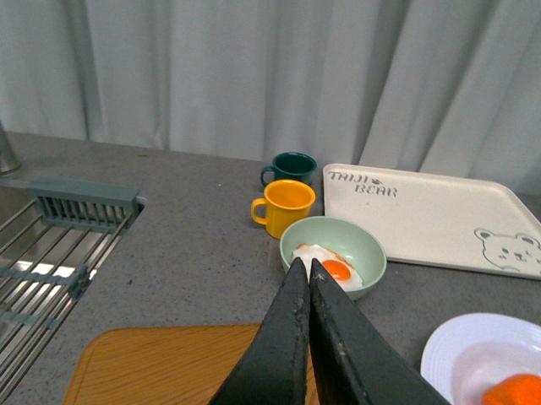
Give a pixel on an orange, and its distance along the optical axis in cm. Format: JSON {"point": [516, 391], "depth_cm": 30}
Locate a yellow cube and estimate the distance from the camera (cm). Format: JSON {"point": null, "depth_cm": null}
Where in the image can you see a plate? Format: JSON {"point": [461, 350]}
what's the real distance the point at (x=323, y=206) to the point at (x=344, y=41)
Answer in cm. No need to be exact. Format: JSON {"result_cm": 28}
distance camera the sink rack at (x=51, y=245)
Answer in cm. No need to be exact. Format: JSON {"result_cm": 56}
